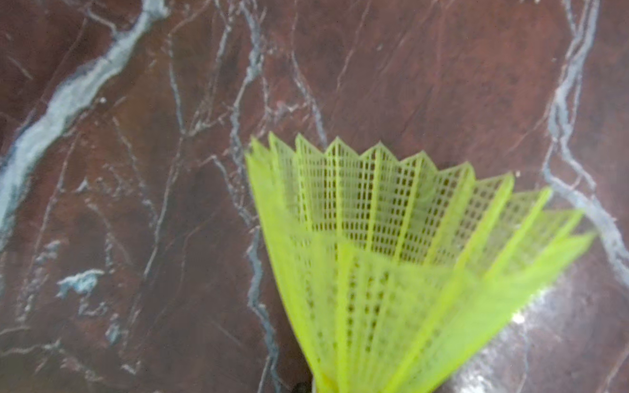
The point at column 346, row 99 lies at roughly 98 mm from the camera.
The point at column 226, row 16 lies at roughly 105 mm from the camera.
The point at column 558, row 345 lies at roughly 86 mm from the camera.
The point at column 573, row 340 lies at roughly 85 mm from the camera.
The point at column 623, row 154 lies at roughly 84 mm from the camera.
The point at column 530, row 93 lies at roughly 89 mm from the camera.
